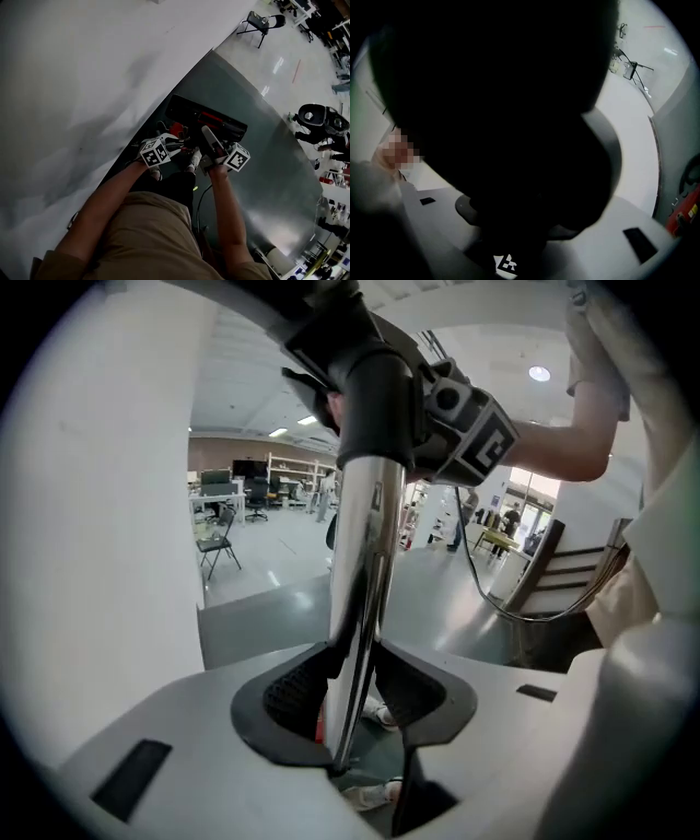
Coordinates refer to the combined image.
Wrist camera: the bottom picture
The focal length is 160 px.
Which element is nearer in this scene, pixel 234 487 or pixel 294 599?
pixel 294 599

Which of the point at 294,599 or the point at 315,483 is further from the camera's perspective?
the point at 315,483

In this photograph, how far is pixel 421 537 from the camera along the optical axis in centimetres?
368.0

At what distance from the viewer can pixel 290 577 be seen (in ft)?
7.138

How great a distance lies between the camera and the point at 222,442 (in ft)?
11.790

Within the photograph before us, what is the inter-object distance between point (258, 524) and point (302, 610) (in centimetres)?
319.5

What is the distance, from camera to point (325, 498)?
14.848 feet

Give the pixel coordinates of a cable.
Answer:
(482,592)

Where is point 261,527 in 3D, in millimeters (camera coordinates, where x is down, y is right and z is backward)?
(-836, -2065, -3572)

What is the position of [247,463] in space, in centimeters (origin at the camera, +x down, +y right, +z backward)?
(-309.4, -321.9, -420.9)

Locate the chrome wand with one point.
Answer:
(362,554)

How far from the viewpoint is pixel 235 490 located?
9.844 ft

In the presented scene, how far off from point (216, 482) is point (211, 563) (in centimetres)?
190.7

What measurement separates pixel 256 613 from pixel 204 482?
10.514 ft

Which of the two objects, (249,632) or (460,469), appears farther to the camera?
(249,632)

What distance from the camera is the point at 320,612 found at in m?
1.434

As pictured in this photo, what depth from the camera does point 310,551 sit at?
2936mm

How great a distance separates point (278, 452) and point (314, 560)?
4.391 m

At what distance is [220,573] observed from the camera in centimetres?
187.1
